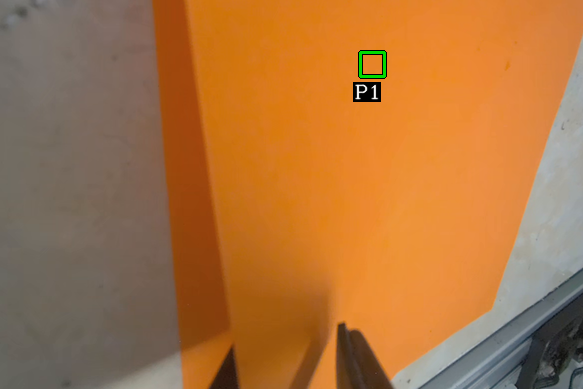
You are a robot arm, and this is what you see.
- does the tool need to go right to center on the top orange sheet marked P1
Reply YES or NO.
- YES
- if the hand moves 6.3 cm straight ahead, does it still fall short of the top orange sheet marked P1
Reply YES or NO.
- NO
